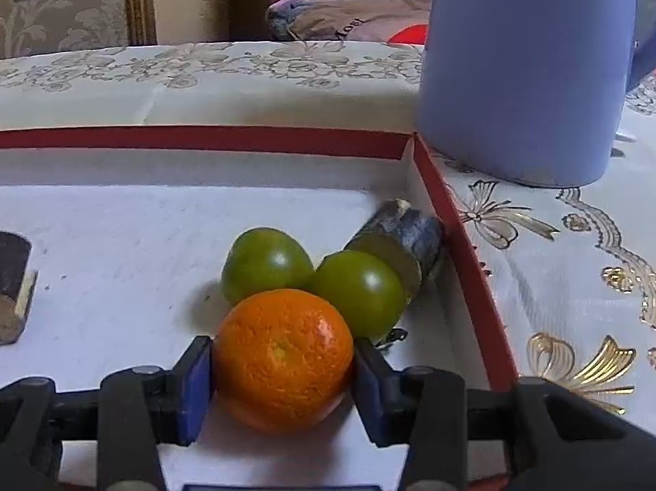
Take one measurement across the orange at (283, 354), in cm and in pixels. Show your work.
Real size ≈ 3.8 cm
Edges: (283, 289), (283, 431)
Size in pixels = 431 − 289 = 142 px
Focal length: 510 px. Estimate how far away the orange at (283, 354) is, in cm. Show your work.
Distance = focal length × real size ÷ size in pixels = 510 × 3.8 ÷ 142 = 13.6 cm
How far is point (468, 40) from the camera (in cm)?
28.6
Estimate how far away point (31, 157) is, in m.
0.271
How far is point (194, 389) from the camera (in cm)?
10.5
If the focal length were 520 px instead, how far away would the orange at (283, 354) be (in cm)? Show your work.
Distance = focal length × real size ÷ size in pixels = 520 × 3.8 ÷ 142 = 13.9 cm
